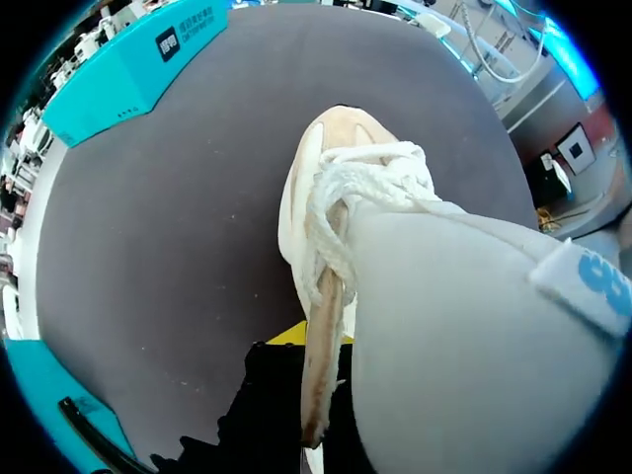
- Given pixel (196, 310) and pixel (250, 102), return the one closer to the camera. Return JSON.
- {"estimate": "pixel (196, 310)"}
- Estimate the camera's range to pixel (166, 262). (Unit: millimeters) Return JSON.
- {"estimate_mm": 150}
- distance camera pixel (147, 206)
(Unit: millimeters) Return JSON.
- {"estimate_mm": 159}
- Where along the depth axis is pixel (175, 130), counting from the camera in millimeters? Return JSON.
- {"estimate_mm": 181}
- What's the depth to pixel (287, 136) in millimeters? Return JSON.
- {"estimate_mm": 185}
